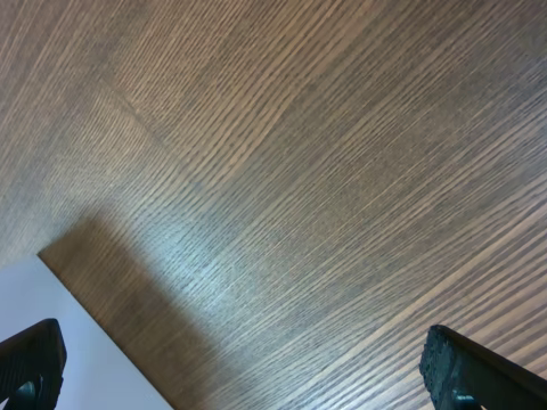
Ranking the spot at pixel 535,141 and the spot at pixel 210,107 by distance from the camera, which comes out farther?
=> It's the spot at pixel 210,107.
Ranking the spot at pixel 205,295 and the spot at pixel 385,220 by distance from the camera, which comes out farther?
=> It's the spot at pixel 205,295.
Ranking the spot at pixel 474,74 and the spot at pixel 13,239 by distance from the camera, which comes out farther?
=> It's the spot at pixel 13,239.
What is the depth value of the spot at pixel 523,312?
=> Around 19.3cm.
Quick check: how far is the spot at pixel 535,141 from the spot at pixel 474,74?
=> About 4.1cm, straight-line.
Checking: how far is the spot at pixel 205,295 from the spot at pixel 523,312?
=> Around 17.4cm, point to point.
